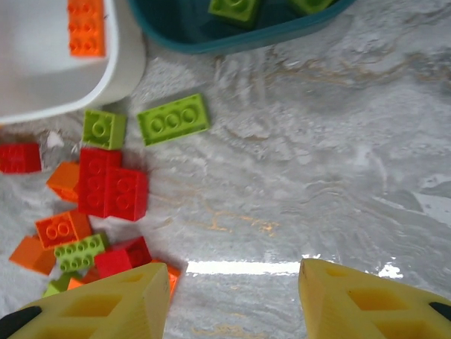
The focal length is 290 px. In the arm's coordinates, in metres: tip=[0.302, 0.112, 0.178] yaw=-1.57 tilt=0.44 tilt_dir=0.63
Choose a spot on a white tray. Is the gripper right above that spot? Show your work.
White tray: at (36, 68)
Spot straight below the gripper: (282, 188)
Gap right in the image ≈ -0.245 m
Gap up in the image ≈ 0.118 m
Image right, in the arm's axes = (cos(yaw), sin(yaw)) = (cos(-1.57), sin(-1.57)) = (0.001, -1.000)
Image up, in the arm's axes = (-sin(yaw), cos(yaw)) = (1.000, 0.001)
Move = gap right × image right + gap up × image up = -0.245 × (0.001, -1.000) + 0.118 × (1.000, 0.001) = (0.118, 0.245) m
Goal = tip + move = (0.302, 0.112) + (0.118, 0.245) = (0.420, 0.357) m
Distance to move = √(0.118² + 0.245²) = 0.272 m
Lined up (within 0.02 m)? 0.272 ≥ 0.02, so no
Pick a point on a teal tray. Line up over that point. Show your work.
Teal tray: at (237, 38)
Spot straight below the gripper: (282, 188)
Gap right in the image ≈ -0.021 m
Gap up in the image ≈ 0.105 m
Image right, in the arm's axes = (cos(yaw), sin(yaw)) = (cos(-1.57), sin(-1.57)) = (0.001, -1.000)
Image up, in the arm's axes = (-sin(yaw), cos(yaw)) = (1.000, 0.001)
Move = gap right × image right + gap up × image up = -0.021 × (0.001, -1.000) + 0.105 × (1.000, 0.001) = (0.105, 0.021) m
Goal = tip + move = (0.302, 0.112) + (0.105, 0.021) = (0.407, 0.133) m
Distance to move = √(0.105² + 0.021²) = 0.107 m
Lined up to begin with (within 0.02 m)? 0.107 ≥ 0.02, so no
